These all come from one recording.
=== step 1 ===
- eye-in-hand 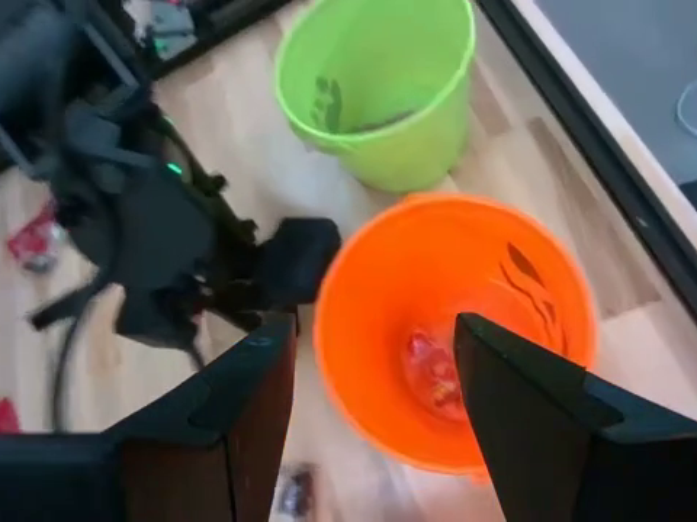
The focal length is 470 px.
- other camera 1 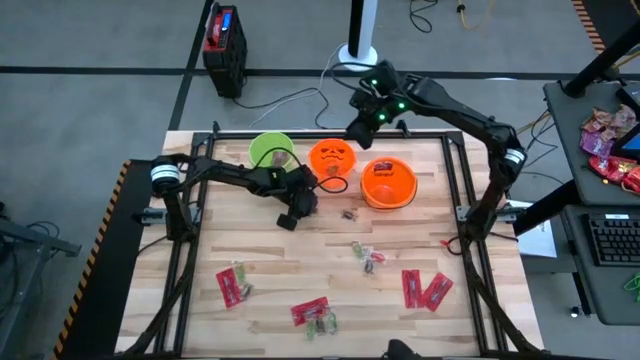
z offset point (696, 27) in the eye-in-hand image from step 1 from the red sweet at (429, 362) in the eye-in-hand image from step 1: 92.7 centimetres
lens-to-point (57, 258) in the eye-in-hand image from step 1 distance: 53.0 centimetres
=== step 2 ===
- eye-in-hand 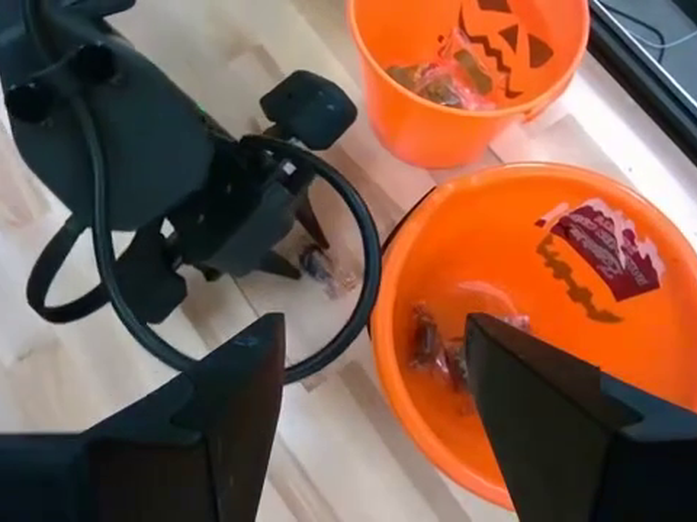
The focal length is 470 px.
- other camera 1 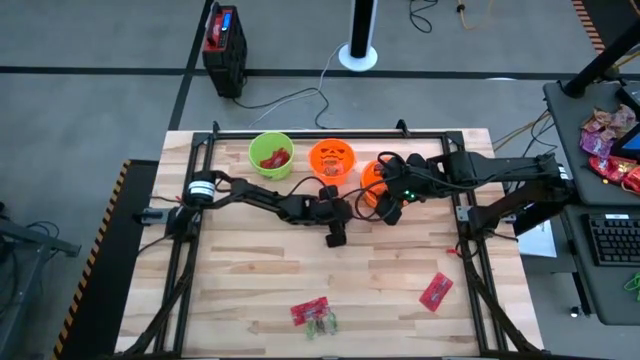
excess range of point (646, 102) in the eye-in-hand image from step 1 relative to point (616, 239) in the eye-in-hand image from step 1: 90.5 centimetres
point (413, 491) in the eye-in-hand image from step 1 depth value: 33.3 centimetres
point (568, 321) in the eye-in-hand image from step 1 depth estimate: 26.3 centimetres
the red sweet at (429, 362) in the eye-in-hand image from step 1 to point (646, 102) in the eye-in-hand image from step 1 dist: 126.0 centimetres
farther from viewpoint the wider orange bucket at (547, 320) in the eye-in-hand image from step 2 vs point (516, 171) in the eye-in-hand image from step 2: The wider orange bucket at (547, 320) in the eye-in-hand image from step 2
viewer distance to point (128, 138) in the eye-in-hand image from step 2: 17.2 centimetres
